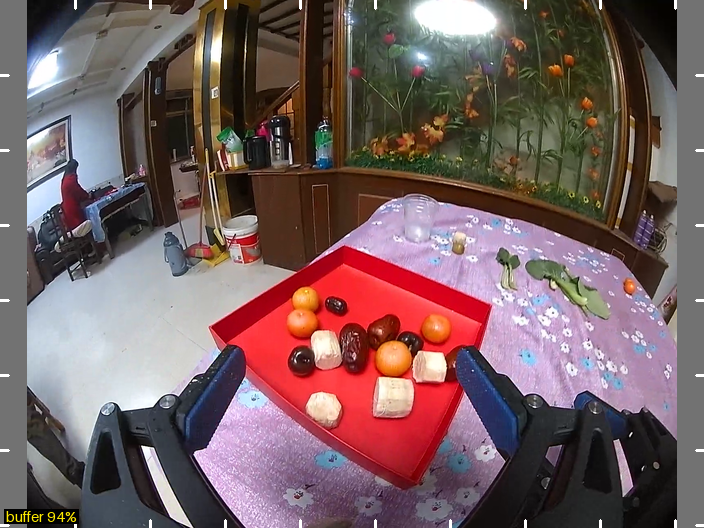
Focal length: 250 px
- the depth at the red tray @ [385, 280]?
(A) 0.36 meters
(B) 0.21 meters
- (A)
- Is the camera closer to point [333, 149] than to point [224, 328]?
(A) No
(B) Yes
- (A)
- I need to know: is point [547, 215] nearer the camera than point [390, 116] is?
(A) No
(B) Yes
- (B)
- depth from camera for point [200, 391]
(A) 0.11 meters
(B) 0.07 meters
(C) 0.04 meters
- (B)
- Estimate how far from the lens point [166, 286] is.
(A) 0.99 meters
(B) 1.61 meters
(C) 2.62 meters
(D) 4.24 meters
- (B)
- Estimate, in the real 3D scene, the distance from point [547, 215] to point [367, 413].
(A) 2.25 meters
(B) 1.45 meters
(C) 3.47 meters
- (B)
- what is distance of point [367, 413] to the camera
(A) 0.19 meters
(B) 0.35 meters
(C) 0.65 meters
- (A)
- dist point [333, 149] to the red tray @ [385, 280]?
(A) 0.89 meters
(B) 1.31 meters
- (B)
